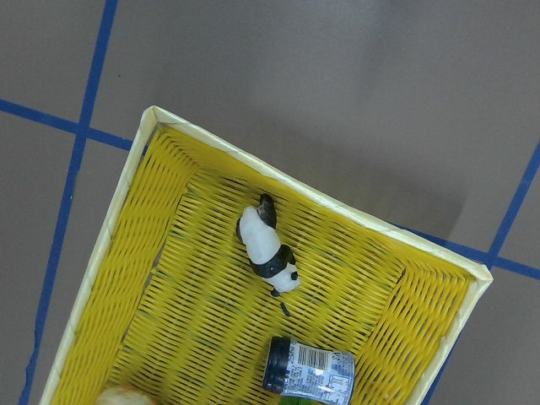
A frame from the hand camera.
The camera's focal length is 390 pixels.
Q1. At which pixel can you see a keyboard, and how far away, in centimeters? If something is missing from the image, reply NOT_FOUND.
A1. NOT_FOUND

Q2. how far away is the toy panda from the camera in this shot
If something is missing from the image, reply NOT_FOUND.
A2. It's roughly 32.2 cm from the lens.

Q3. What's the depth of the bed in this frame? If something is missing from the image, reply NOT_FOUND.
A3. NOT_FOUND

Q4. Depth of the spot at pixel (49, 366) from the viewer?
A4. It's 40.0 cm away.

